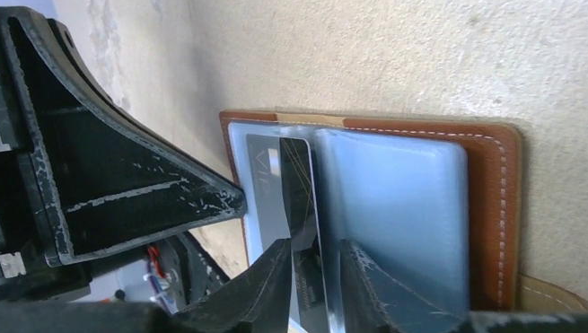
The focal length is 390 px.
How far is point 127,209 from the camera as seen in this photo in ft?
0.591

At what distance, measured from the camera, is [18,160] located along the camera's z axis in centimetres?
15.3

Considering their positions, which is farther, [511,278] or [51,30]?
[51,30]

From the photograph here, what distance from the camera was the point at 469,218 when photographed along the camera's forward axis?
104mm

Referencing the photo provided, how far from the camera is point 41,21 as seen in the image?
158 millimetres

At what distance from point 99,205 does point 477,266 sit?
15.3 cm

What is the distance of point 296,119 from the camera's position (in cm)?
16.2

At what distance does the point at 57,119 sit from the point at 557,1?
17.3 cm

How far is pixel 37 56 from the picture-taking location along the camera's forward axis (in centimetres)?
15.7

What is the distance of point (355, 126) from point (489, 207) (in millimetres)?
51

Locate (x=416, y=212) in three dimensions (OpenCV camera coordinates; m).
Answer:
(0.035, 0.013, 0.110)

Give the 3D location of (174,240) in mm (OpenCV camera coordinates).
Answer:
(-106, 66, 354)

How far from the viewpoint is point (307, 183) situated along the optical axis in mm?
146

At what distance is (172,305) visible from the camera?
1.399ft

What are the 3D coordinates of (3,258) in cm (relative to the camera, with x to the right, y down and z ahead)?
(-10.4, 3.3, 14.3)

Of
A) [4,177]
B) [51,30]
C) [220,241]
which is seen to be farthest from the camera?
[220,241]

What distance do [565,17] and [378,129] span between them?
5.8 centimetres

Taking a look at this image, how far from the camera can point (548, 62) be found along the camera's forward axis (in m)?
0.082

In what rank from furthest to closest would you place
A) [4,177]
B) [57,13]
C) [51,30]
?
[57,13]
[51,30]
[4,177]

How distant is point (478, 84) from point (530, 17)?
0.019 metres

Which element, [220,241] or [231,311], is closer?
[231,311]

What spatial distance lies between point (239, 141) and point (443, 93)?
0.362 feet
